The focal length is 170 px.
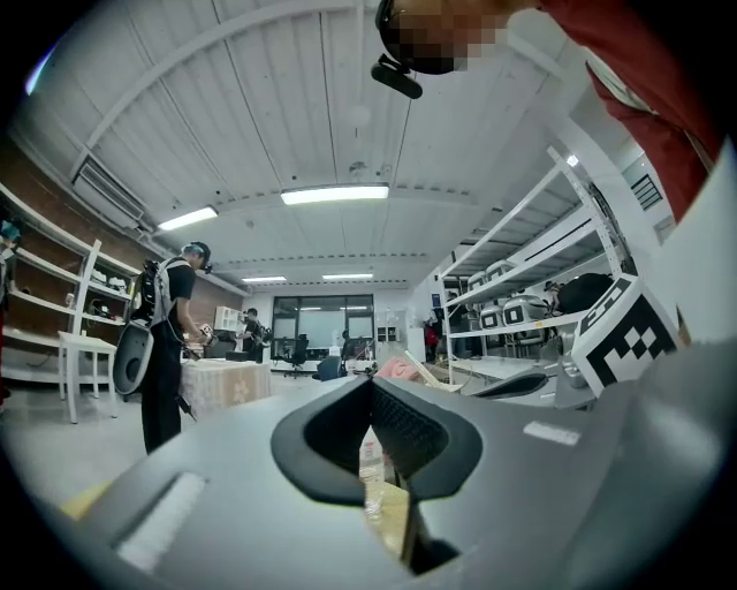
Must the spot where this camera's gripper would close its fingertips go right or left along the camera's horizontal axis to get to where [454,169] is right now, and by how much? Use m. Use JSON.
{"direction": "right", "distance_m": 1.099}

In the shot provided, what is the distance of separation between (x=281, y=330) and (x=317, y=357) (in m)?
1.500

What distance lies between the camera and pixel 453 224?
3.007 m

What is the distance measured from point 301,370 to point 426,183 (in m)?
5.809

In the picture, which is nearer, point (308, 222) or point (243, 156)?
point (243, 156)

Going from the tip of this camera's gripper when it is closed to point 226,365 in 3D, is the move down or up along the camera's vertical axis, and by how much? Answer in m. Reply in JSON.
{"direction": "down", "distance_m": 0.564}

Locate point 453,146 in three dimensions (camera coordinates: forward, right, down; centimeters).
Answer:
(153.8, 96.5, -167.8)

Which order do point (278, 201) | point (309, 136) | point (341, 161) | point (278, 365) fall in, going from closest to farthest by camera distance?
point (309, 136) < point (341, 161) < point (278, 201) < point (278, 365)

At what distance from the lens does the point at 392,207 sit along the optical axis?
2.645 metres

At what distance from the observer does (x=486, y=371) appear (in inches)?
57.55

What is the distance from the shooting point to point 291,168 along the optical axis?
1.808 m

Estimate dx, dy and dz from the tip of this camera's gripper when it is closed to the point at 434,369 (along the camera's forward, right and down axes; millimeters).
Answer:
(4102, 1716, 1925)

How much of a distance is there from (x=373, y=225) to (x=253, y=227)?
2.255 m

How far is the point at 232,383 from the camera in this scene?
1088 millimetres

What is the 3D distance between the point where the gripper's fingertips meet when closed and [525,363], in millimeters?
2096

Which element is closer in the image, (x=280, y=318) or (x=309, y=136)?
(x=309, y=136)

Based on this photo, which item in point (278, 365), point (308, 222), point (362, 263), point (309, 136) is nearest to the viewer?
point (309, 136)

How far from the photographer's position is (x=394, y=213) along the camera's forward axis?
9.135 ft

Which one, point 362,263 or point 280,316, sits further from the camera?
point 280,316

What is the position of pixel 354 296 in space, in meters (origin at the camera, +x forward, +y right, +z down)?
(5.752, -0.478, 0.101)

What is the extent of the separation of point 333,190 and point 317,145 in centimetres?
56.6

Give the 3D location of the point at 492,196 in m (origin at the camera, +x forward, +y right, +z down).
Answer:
(2.218, 1.948, -1.534)

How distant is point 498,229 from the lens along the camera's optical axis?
4.261 ft

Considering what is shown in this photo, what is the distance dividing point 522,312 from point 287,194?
262.9cm

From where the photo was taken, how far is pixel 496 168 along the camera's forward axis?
1.714m

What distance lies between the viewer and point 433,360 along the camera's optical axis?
5415 millimetres

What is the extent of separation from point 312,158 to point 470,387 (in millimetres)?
4016
